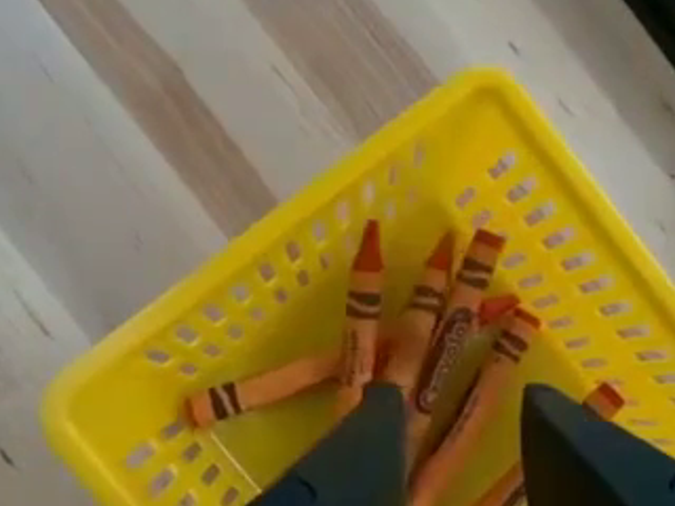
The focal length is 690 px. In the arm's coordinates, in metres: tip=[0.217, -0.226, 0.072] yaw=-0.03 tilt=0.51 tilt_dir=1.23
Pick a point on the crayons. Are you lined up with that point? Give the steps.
Crayons: at (439, 372)
Going straight down, the gripper lands at: (399, 398)
Gap right in the image ≈ 0.008 m
Gap up in the image ≈ 0.007 m
Image right, in the arm's axes = (cos(yaw), sin(yaw)) = (cos(-0.03), sin(-0.03)) = (1.000, -0.030)
Image up, in the arm's axes = (-sin(yaw), cos(yaw)) = (0.030, 1.000)
Move = gap right * image right + gap up * image up = 0.008 * (1.000, -0.030) + 0.007 * (0.030, 1.000) = (0.008, 0.007) m
Goal = tip + move = (0.217, -0.226) + (0.008, 0.007) = (0.225, -0.219) m
Length of the move = sqrt(0.008^2 + 0.007^2) = 0.011 m
Lined up (within 0.02 m)? 0.011 < 0.02, so yes
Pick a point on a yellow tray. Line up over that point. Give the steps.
Yellow tray: at (249, 372)
Going straight down, the gripper lands at: (399, 398)
Gap right in the image ≈ -0.040 m
Gap up in the image ≈ 0.007 m
Image right, in the arm's axes = (cos(yaw), sin(yaw)) = (cos(-0.03), sin(-0.03)) = (1.000, -0.030)
Image up, in the arm's axes = (-sin(yaw), cos(yaw)) = (0.030, 1.000)
Move = gap right * image right + gap up * image up = -0.040 * (1.000, -0.030) + 0.007 * (0.030, 1.000) = (-0.040, 0.008) m
Goal = tip + move = (0.217, -0.226) + (-0.040, 0.008) = (0.177, -0.218) m
Length of the move = sqrt((-0.040)^2 + 0.008^2) = 0.041 m
Lined up already (within 0.02 m)? 0.041 >= 0.02, so no
